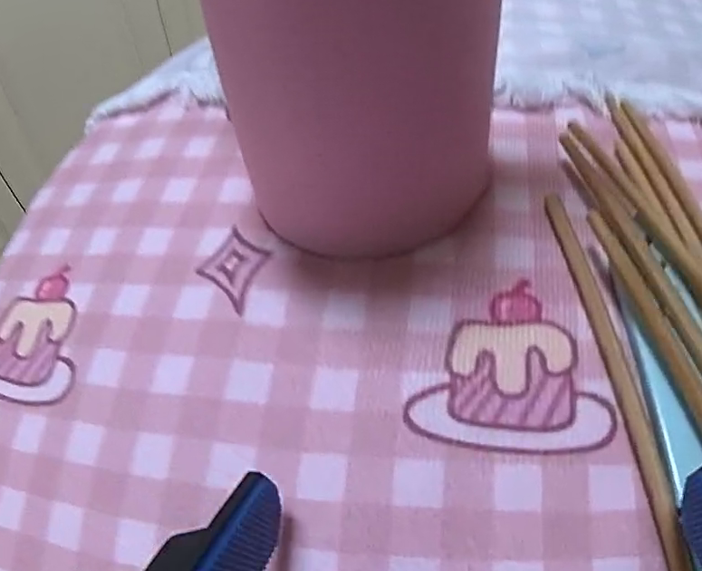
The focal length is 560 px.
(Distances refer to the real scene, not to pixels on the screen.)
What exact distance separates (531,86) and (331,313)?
12.7cm

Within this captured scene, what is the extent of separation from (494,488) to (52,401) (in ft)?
0.438

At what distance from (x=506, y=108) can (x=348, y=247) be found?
0.095m

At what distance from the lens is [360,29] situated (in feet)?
0.361

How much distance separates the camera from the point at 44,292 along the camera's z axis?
0.597ft

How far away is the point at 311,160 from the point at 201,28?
113.8cm

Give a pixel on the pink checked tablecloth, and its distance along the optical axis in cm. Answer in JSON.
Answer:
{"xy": [382, 444], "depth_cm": 13.6}

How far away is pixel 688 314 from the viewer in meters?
0.138

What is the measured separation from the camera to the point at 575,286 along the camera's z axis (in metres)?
0.156

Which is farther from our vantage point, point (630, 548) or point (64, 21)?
point (64, 21)

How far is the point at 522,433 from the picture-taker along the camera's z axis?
132 millimetres

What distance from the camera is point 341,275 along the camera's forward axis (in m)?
0.168

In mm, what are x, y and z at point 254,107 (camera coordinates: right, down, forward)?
(-26, -45, 137)

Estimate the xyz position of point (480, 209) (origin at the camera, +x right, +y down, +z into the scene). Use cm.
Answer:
(4.2, -2.5, 17.8)

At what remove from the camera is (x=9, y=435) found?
0.492 ft

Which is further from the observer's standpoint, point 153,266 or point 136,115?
point 136,115

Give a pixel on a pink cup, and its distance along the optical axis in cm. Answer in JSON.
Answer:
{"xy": [351, 63], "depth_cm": 11.7}

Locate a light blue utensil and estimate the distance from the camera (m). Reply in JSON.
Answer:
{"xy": [665, 407], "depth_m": 0.127}

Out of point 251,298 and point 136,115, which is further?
point 136,115

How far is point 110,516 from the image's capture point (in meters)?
0.132
